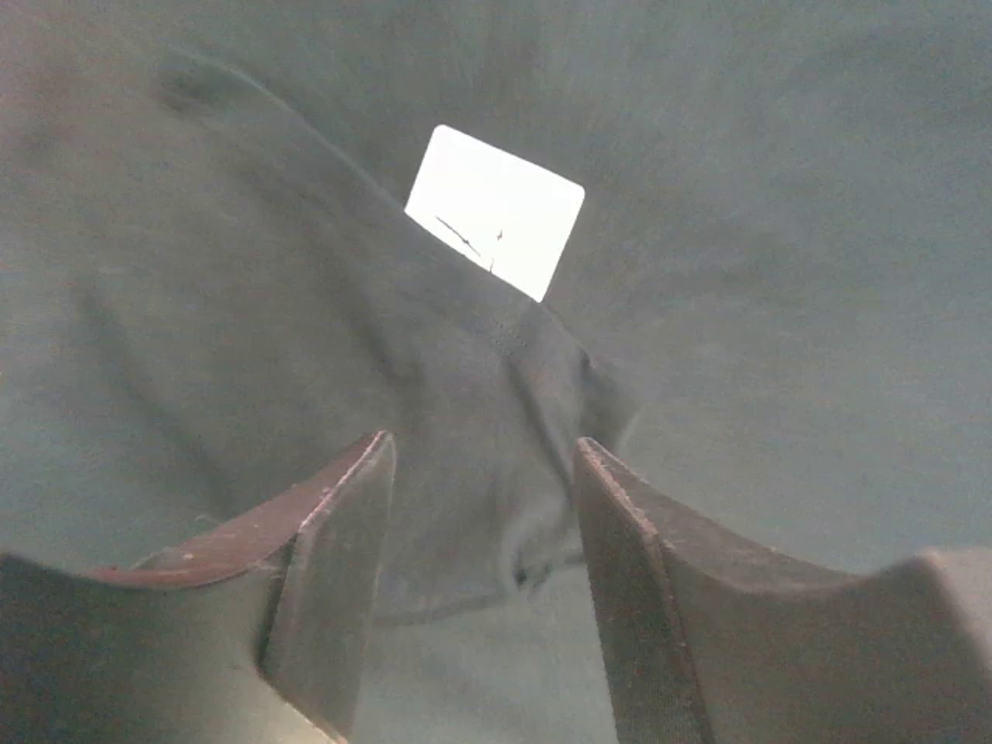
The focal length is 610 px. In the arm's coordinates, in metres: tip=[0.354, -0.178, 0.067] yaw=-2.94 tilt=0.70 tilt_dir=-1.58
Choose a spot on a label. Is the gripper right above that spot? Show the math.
Label: pixel (487, 202)
Spot straight below the gripper: (452, 401)
Offset right in the picture: about 0.011 m
Offset up in the picture: about 0.063 m
Picture right, in the arm's axes = (cos(yaw), sin(yaw)) = (cos(-2.94), sin(-2.94)) = (-0.980, -0.200)
Picture up, in the arm's axes = (-sin(yaw), cos(yaw)) = (0.200, -0.980)
Move = offset right * picture right + offset up * picture up = 0.011 * (-0.980, -0.200) + 0.063 * (0.200, -0.980) = (0.002, -0.064) m
New position = tip + move = (0.354, -0.178) + (0.002, -0.064) = (0.356, -0.242) m
Distance to move = sqrt(0.002^2 + (-0.064)^2) = 0.064 m
Lined up (within 0.02 m)? 0.064 >= 0.02, so no
